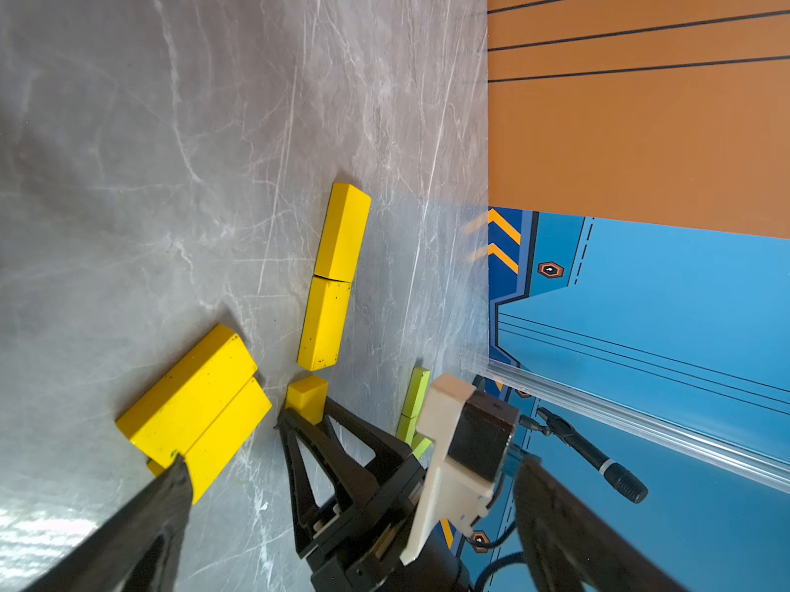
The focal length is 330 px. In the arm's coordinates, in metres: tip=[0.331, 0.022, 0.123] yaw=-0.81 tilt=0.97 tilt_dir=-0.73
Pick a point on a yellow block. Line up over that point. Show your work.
Yellow block: pixel (348, 210)
Going straight down, the gripper lands at: (160, 353)
Gap right in the image ≈ 0.126 m
Gap up in the image ≈ 0.043 m
Image right, in the arm's axes = (cos(yaw), sin(yaw)) = (cos(-0.81), sin(-0.81)) = (0.689, -0.724)
Image up, in the arm's axes = (-sin(yaw), cos(yaw)) = (0.724, 0.689)
Move = gap right · image right + gap up · image up = 0.126 · (0.689, -0.724) + 0.043 · (0.724, 0.689) = (0.118, -0.062) m
New position = tip + move = (0.331, 0.022) + (0.118, -0.062) = (0.449, -0.040) m
Distance to move = √(0.118² + (-0.062)²) = 0.133 m
Lined up before moving (within 0.02 m)? 0.133 ≥ 0.02, so no
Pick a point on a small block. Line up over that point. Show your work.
Small block: pixel (305, 391)
Going straight down, the gripper lands at: (160, 353)
Gap right in the image ≈ 0.077 m
Gap up in the image ≈ -0.065 m
Image right, in the arm's axes = (cos(yaw), sin(yaw)) = (cos(-0.81), sin(-0.81)) = (0.689, -0.724)
Image up, in the arm's axes = (-sin(yaw), cos(yaw)) = (0.724, 0.689)
Move = gap right · image right + gap up · image up = 0.077 · (0.689, -0.724) + (-0.065) · (0.724, 0.689) = (0.006, -0.101) m
New position = tip + move = (0.331, 0.022) + (0.006, -0.101) = (0.337, -0.079) m
Distance to move = √(0.006² + (-0.101)²) = 0.101 m
Lined up before moving (within 0.02 m)? 0.101 ≥ 0.02, so no
